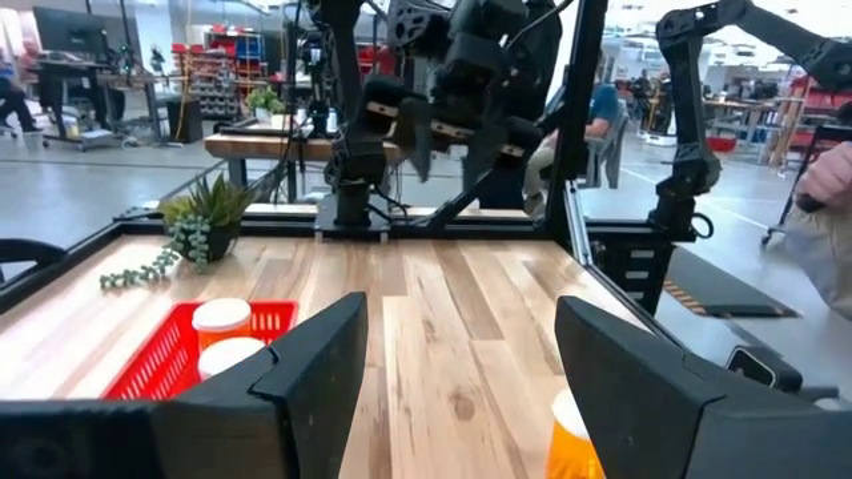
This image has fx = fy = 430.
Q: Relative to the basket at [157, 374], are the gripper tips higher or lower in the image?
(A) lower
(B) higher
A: B
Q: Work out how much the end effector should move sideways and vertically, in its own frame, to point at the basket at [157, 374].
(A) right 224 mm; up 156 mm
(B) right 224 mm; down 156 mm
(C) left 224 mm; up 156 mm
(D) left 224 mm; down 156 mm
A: D
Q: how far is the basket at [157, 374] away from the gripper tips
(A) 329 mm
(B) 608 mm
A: A
